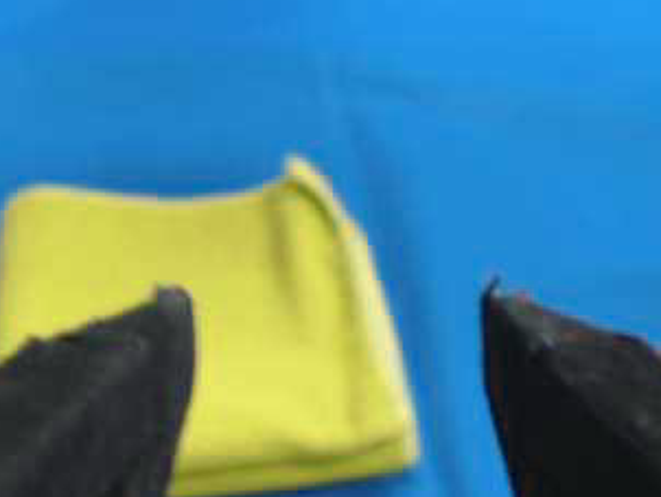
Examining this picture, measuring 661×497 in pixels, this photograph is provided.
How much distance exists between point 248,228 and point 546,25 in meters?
0.207

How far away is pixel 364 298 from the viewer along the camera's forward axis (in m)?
0.511

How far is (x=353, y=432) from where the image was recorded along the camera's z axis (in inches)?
18.28

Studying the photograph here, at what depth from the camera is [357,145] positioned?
1.994ft

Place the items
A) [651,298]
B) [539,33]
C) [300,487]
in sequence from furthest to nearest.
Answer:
[539,33], [651,298], [300,487]

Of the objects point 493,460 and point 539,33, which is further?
point 539,33

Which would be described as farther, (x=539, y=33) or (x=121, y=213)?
(x=539, y=33)

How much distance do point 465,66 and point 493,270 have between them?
0.438 feet

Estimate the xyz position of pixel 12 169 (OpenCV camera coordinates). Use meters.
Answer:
(-0.136, -0.034, 0.594)

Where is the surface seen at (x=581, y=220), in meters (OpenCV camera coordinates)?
(0.103, -0.012, 0.572)

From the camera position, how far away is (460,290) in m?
0.542

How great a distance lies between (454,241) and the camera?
56.3 cm

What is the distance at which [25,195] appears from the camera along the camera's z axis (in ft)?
1.803

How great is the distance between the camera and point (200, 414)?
470 mm

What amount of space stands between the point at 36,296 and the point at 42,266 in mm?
16

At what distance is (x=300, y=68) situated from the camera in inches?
25.51

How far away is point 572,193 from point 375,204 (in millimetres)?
83

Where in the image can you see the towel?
[206,325]
